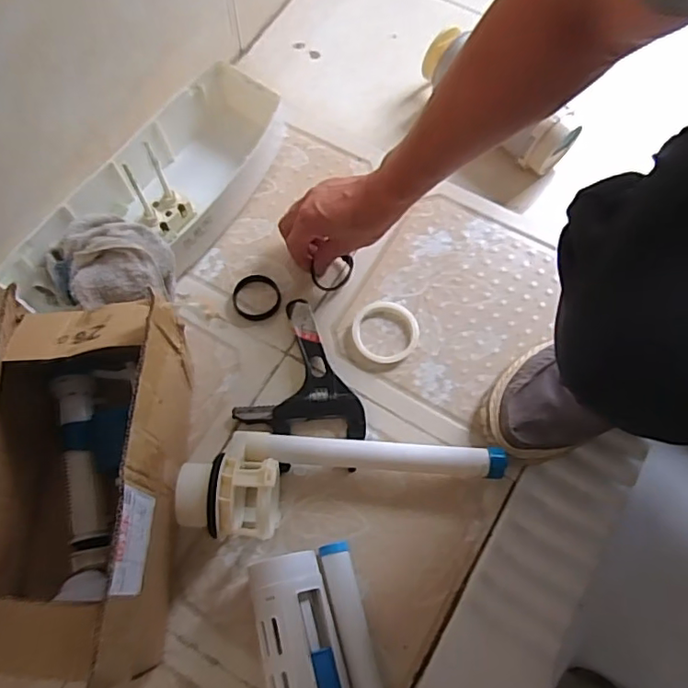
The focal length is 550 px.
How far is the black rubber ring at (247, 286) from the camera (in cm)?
63.7
